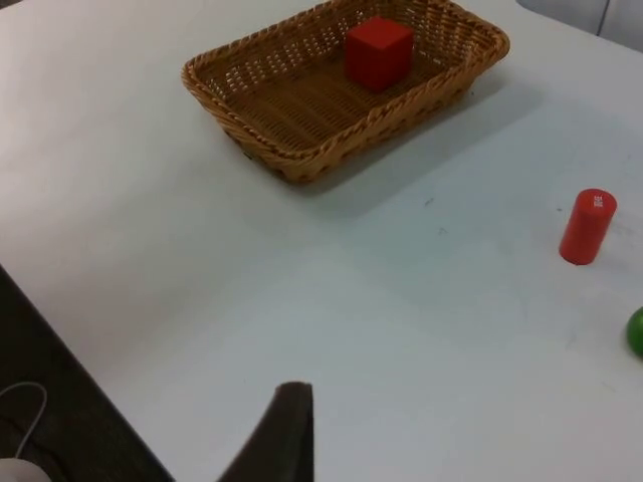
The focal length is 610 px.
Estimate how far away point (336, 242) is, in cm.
51.4
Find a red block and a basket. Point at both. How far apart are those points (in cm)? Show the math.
Red block: pixel (378, 44), depth ≈ 59.3 cm
Basket: pixel (275, 87), depth ≈ 64.0 cm
Gap across the image ≈ 10.6 cm
Depth gap = 64.0 - 59.3 = 4.7 cm
Straight-line distance = sqrt(gap across the image^2 + depth gap^2) = sqrt(10.6^2 + 4.7^2) = 11.6 cm
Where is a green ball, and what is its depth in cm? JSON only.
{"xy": [635, 325], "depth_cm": 42.3}
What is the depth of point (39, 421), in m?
1.17
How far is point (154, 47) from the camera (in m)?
0.73
